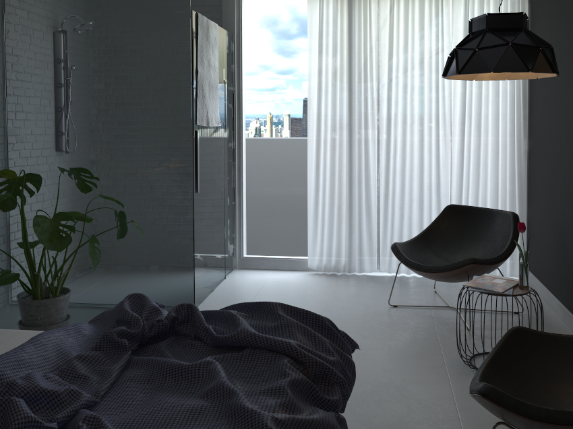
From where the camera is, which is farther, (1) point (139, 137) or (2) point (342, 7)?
(2) point (342, 7)

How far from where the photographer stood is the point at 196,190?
13.9 feet

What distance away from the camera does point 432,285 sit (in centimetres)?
487

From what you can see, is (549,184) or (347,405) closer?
(347,405)

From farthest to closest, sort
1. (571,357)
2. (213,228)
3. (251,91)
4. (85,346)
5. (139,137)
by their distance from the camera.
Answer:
(251,91), (213,228), (139,137), (571,357), (85,346)

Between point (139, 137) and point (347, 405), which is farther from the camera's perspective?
point (139, 137)

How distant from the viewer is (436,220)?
15.0 feet

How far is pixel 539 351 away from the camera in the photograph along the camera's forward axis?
249cm

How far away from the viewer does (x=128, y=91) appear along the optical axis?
4.15 metres

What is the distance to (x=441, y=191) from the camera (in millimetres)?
5045

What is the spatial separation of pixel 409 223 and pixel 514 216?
110cm

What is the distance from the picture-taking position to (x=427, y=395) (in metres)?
2.99

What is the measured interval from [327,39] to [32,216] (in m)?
2.71

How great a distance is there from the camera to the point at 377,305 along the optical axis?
4.39 meters

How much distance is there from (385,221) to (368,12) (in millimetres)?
1791

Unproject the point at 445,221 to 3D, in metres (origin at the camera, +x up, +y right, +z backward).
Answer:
(-0.05, 1.22, -4.56)

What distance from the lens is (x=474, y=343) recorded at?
3.65 m

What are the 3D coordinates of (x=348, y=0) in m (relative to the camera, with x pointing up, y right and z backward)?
(1.81, 0.52, -4.87)

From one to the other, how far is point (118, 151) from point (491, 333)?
107 inches

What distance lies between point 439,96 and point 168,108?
7.41 feet

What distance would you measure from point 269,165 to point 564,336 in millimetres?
3273

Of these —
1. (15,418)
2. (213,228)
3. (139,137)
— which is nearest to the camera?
(15,418)

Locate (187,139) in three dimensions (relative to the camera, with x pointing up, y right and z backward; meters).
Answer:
(0.53, -0.69, -4.14)
